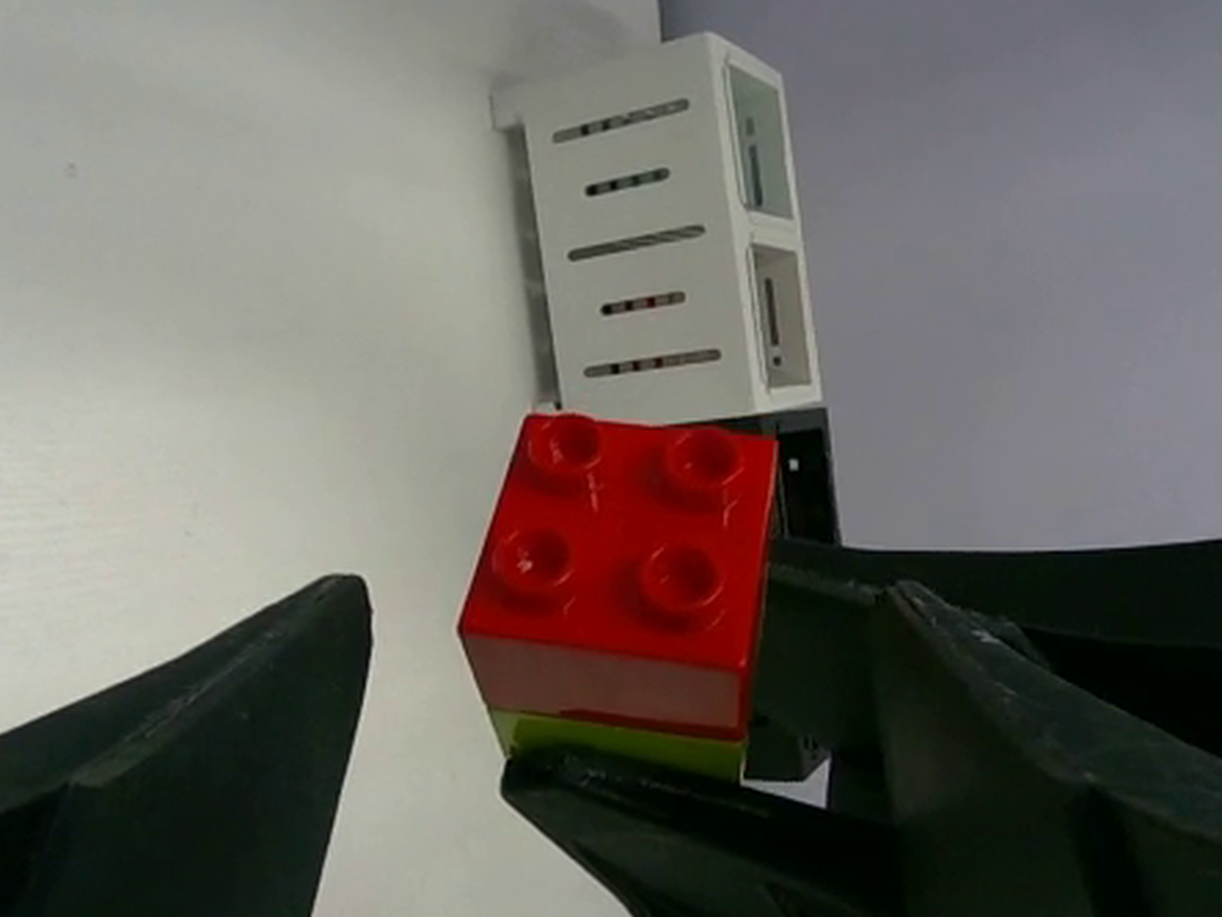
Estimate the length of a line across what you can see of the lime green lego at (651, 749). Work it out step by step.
Real span ≈ 3.1 cm
Edge pixels: (497, 731), (742, 761)
Apparent span = √((742 - 497)² + (761 - 731)²) = 247 px
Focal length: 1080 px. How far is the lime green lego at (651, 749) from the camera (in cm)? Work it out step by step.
Distance = focal length · real span / apparent span = 1080 · 3.1 / 247 = 13.6 cm
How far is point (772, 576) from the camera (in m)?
0.154
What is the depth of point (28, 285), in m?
0.336
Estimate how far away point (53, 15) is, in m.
0.351
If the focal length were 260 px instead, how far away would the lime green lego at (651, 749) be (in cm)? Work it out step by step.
Distance = focal length · real span / apparent span = 260 · 3.1 / 247 = 3.3 cm
